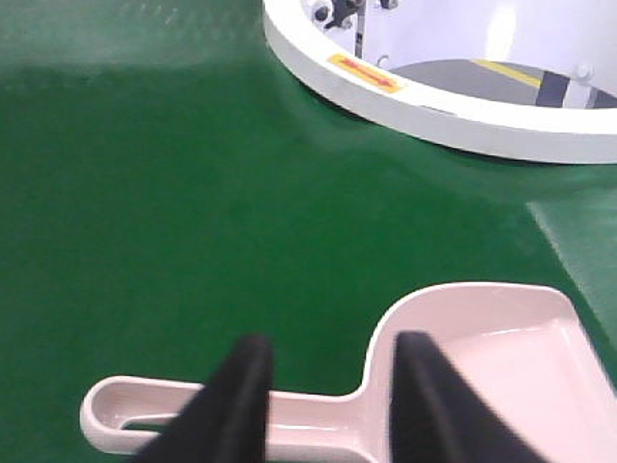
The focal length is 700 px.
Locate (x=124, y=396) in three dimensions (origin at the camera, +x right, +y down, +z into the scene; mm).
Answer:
(-78, 70, 306)

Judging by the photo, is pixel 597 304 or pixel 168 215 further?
pixel 168 215

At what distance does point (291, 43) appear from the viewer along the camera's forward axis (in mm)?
677

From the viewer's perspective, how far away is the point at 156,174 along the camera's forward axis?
575mm

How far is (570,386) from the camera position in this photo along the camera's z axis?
0.42 meters

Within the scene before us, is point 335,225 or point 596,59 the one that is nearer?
point 335,225

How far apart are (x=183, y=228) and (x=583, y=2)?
0.80 meters

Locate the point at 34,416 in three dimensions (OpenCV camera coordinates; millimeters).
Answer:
(-150, 102, 401)

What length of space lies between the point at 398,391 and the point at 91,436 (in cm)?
12.5

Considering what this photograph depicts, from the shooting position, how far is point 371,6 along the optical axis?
101.0 centimetres

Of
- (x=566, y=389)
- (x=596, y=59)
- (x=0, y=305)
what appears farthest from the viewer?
(x=596, y=59)

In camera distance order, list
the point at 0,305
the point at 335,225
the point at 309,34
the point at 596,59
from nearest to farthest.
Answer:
the point at 0,305, the point at 335,225, the point at 309,34, the point at 596,59

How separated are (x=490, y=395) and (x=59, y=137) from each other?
0.41 m

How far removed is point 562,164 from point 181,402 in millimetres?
416

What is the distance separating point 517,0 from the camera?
1070 mm

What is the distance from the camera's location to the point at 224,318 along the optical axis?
460mm

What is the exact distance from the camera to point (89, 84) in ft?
2.23

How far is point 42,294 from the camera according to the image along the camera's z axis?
471 mm

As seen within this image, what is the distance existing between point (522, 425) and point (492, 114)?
0.28 m

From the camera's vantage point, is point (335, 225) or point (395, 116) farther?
point (395, 116)

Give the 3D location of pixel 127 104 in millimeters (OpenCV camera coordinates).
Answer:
(-167, -117, 655)

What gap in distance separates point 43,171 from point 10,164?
1.13 inches

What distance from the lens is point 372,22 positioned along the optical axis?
1.03 metres
